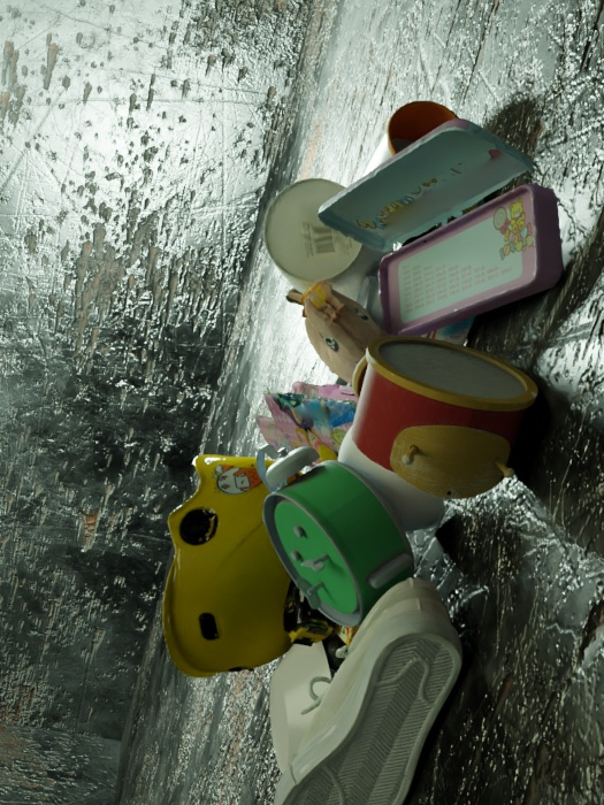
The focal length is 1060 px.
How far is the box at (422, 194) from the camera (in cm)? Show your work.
Endpoints: (380, 303), (557, 201)
Actual span: about 15.4 cm
Apparent span = sqrt((557 - 380)^2 + (303 - 201)^2) = 204 px
Distance from the camera = focal length * actual span / apparent span = 1060 * 15.4 / 204 = 80.0 cm
